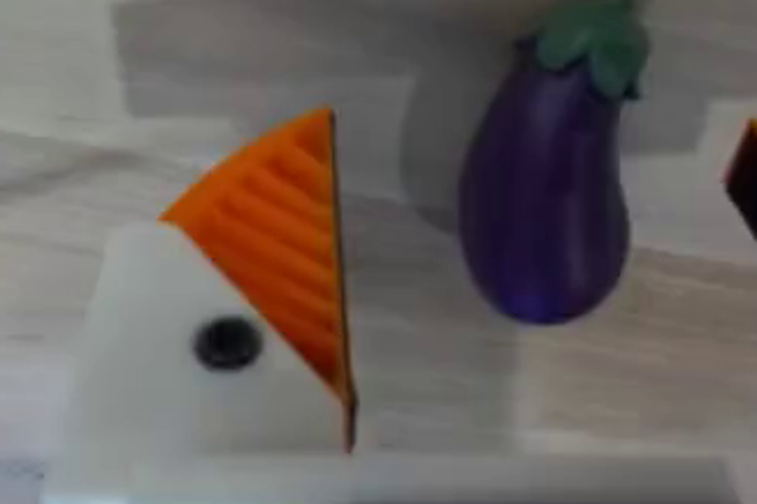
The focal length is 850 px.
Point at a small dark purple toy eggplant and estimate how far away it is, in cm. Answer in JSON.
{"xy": [549, 186], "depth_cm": 19.7}
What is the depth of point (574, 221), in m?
0.200
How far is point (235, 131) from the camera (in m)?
0.224
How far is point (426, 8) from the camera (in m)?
0.214
